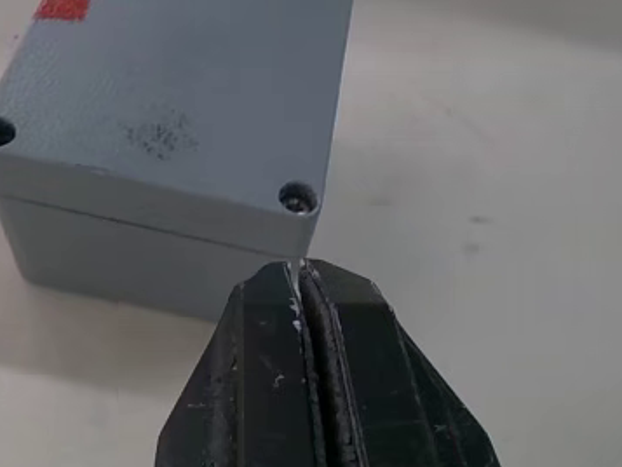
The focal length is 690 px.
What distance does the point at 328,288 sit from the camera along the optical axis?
3.20 inches

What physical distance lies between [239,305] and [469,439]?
28mm

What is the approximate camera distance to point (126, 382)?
0.167m

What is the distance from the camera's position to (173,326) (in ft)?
0.579

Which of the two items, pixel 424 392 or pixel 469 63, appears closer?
pixel 424 392

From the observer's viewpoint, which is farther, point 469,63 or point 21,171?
point 469,63

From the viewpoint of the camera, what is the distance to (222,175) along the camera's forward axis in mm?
136

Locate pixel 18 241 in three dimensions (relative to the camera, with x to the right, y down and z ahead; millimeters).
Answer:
(-69, 2, 155)

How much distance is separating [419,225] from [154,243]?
91mm

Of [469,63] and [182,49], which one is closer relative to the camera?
[182,49]

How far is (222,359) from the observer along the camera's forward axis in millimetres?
73

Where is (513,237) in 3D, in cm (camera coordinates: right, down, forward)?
(6.1, 0.1, 21.6)

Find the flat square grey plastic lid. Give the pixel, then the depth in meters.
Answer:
[168,100], 0.145 meters

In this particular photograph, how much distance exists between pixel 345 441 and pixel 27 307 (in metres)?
0.132

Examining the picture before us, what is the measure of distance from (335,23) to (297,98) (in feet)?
0.092

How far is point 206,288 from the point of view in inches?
6.42

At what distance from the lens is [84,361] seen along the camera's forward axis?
0.548 ft

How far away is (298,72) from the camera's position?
15.7 cm
